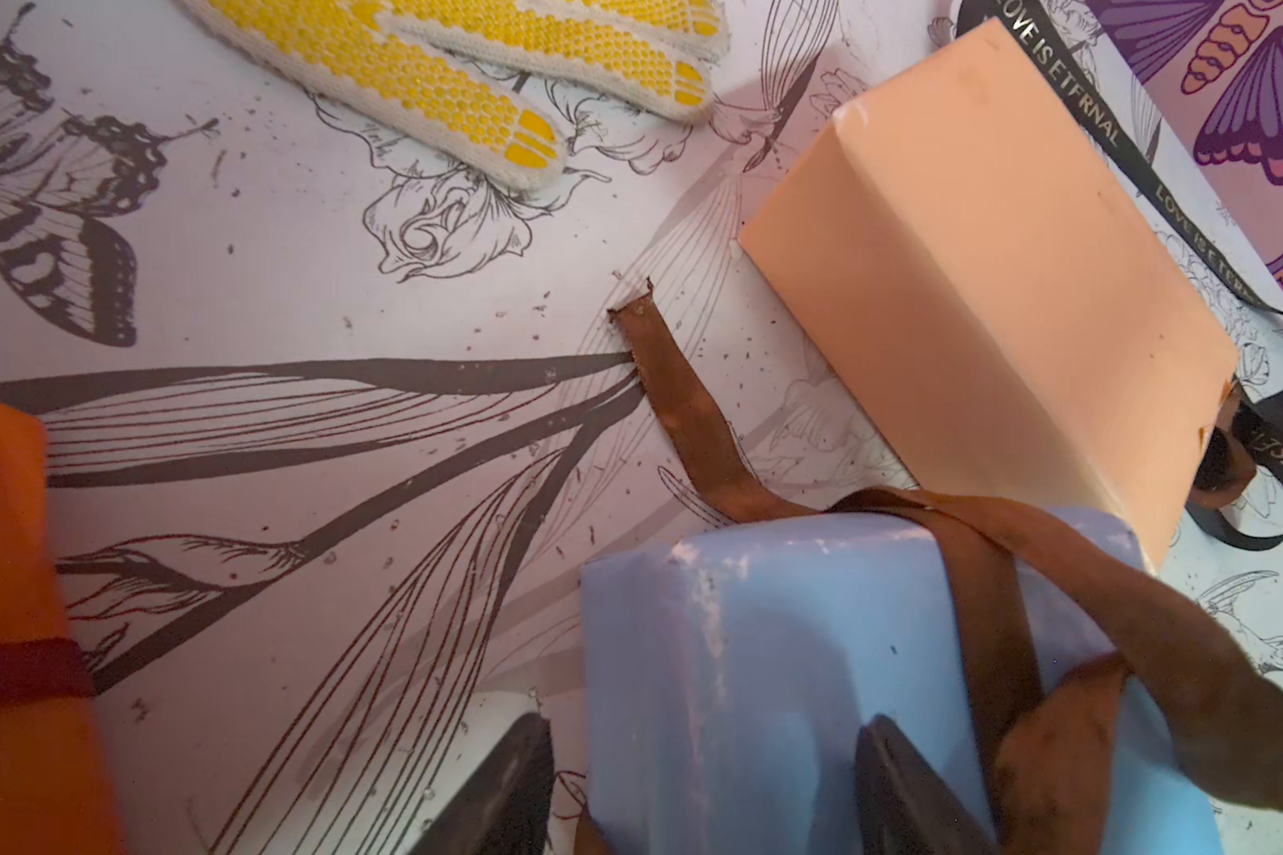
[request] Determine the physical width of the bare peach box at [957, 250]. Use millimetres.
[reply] 166 millimetres
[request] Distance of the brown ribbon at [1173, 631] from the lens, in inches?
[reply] 4.1 inches
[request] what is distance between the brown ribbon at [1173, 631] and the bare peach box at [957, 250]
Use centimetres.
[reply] 11.2 centimetres
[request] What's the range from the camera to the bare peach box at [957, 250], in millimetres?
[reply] 170 millimetres
